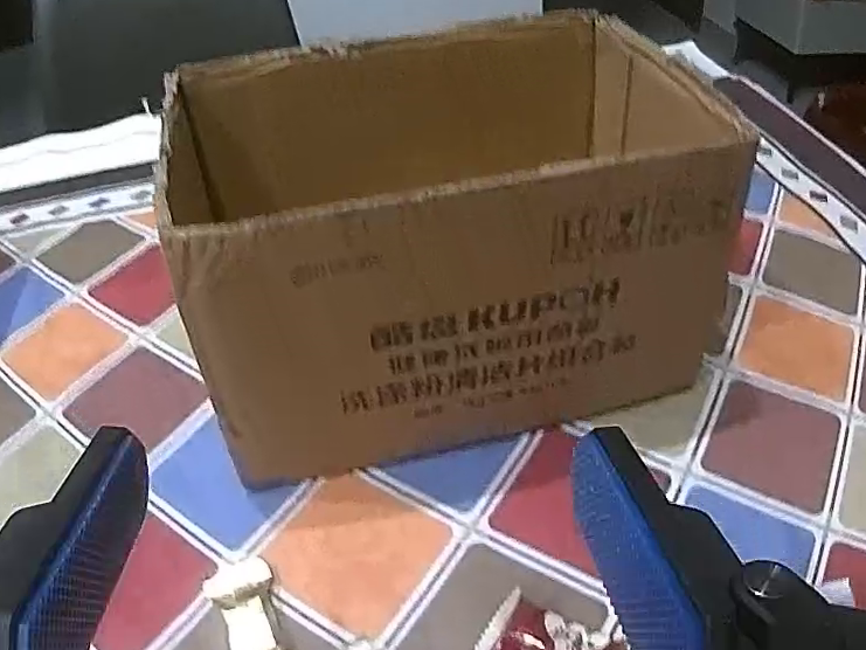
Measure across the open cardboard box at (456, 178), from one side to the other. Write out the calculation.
True size ~ 20.4 cm
Edges: (430, 32), (502, 437)
Size in the image = sqrt((502 - 430)**2 + (437 - 32)**2) = 411 px
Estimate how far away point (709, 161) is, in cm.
24.8
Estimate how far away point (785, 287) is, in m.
0.392
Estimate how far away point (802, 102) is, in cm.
205.7
